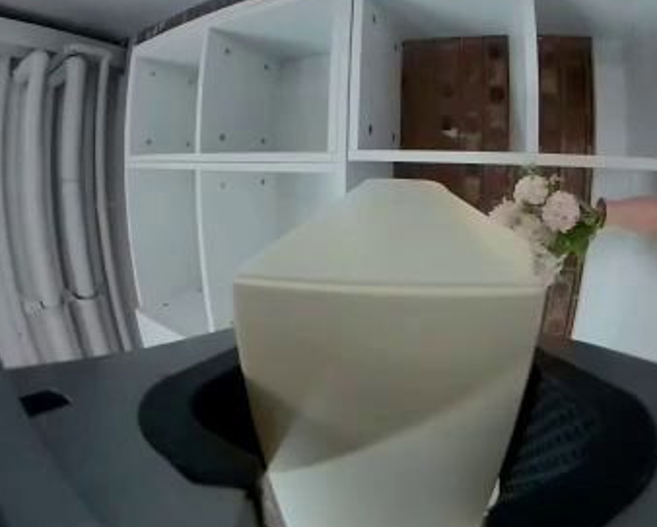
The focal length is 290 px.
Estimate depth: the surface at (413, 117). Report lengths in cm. 62 centimetres
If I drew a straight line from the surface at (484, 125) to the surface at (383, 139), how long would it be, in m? 0.28 metres
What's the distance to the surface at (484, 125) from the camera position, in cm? 55 centimetres
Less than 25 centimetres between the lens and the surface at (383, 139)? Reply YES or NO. NO
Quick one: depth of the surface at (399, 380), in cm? 6 centimetres
